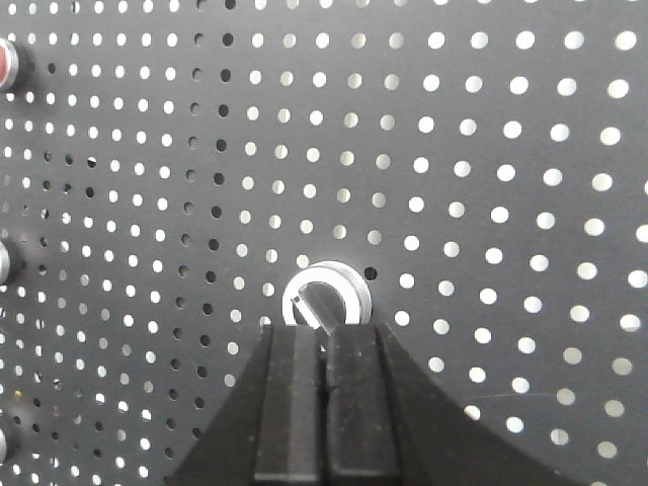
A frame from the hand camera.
1. Is the black lever located at (326, 295) in excess of 10 centimeters from the lens?
A. Yes B. No
A
2. Between the spot at pixel (478, 251) and the black lever located at (326, 295), how far is it?
A. 6.3 centimeters B. 1.6 centimeters C. 3.1 centimeters D. 0.8 centimeters
A
3. Find how much deeper the spot at pixel (466, 299) is than the spot at pixel (274, 408) in this image.
A. 11.7 centimeters B. 2.9 centimeters C. 5.8 centimeters D. 23.6 centimeters
A
4. The spot at pixel (76, 305) — depth?
A. 60.2 centimeters B. 27.5 centimeters C. 5.7 centimeters D. 12.6 centimeters
B
5. Tell me the distance from the camera to the spot at pixel (153, 433).
A. 26.3 centimeters B. 18.2 centimeters
A
